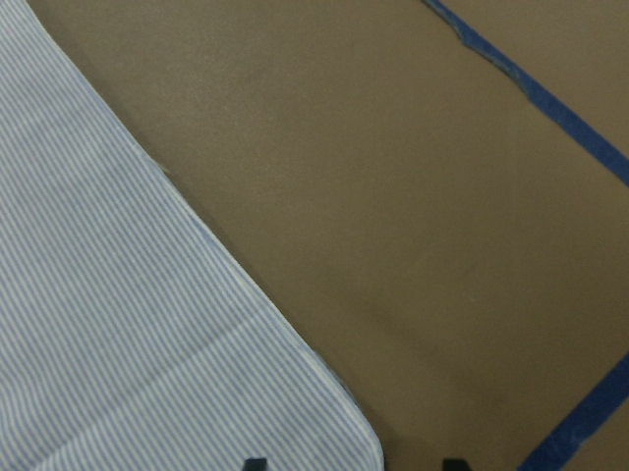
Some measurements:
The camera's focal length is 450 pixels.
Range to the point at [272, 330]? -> 17.3 cm
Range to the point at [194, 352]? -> 17.2 cm
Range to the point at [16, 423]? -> 16.4 cm
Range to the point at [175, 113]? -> 20.7 cm
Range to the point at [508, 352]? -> 16.9 cm
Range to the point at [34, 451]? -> 16.3 cm
